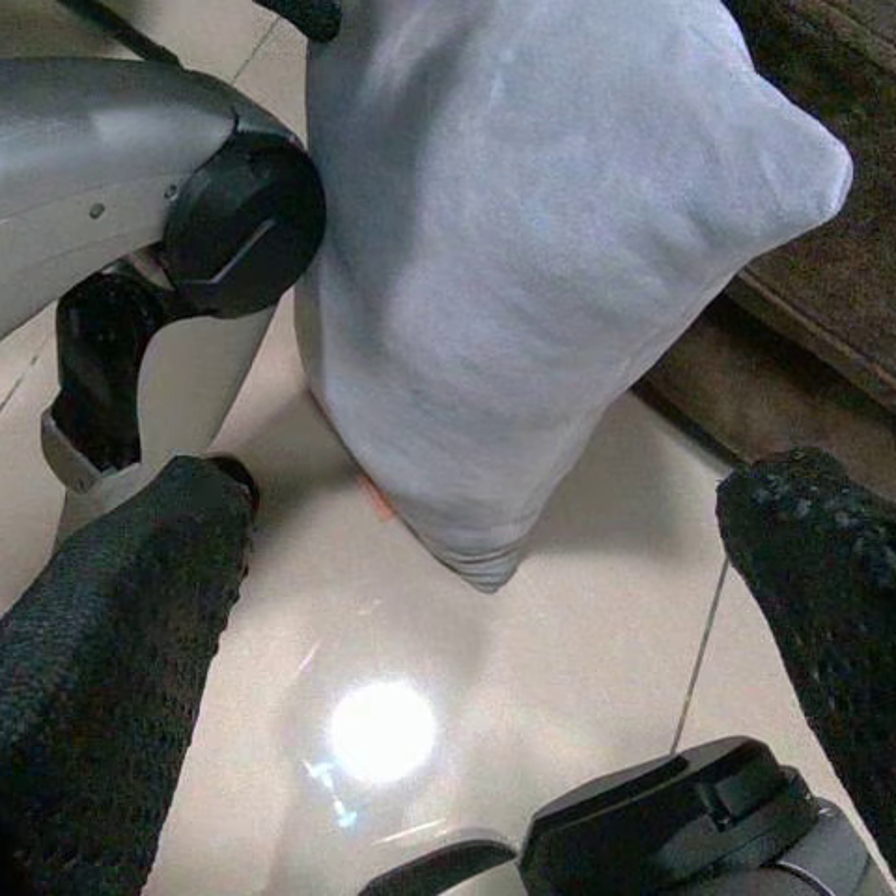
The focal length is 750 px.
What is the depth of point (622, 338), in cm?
27.1
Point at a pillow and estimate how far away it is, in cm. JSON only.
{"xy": [553, 176], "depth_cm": 23.8}
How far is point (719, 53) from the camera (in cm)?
20.4
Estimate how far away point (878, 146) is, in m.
0.255
